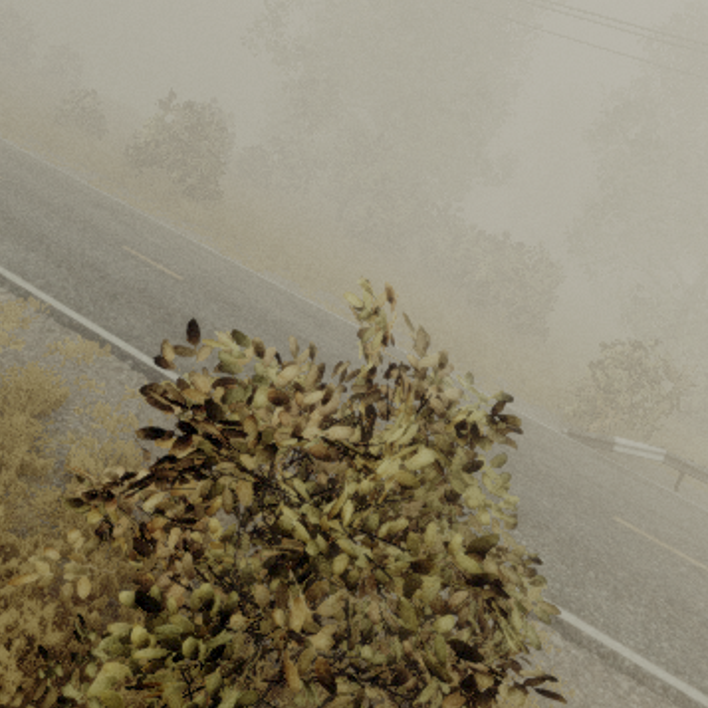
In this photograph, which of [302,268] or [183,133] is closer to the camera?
[302,268]

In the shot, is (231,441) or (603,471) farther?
(603,471)

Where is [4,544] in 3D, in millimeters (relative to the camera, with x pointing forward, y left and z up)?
(6158, 3218, -1720)

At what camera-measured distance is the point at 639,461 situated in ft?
53.3

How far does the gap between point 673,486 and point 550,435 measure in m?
3.53

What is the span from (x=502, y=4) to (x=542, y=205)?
24.1 m

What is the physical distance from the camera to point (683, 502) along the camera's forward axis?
14066 millimetres

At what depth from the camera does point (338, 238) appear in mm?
26857

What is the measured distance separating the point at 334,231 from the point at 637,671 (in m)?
23.5

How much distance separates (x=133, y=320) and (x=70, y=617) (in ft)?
21.3

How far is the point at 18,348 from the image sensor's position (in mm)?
9268

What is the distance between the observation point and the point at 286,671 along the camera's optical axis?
348 cm

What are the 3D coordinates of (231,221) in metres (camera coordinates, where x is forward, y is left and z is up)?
(20.97, 4.09, 4.53)

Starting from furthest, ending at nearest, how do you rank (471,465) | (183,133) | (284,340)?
(183,133) → (284,340) → (471,465)

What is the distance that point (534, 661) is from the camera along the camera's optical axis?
7.64 metres

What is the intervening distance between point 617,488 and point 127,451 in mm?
9786

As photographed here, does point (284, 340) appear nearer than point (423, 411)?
No

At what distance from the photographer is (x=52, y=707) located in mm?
4940

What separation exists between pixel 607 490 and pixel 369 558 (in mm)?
10443

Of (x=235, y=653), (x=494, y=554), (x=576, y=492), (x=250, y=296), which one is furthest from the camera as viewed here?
(x=250, y=296)
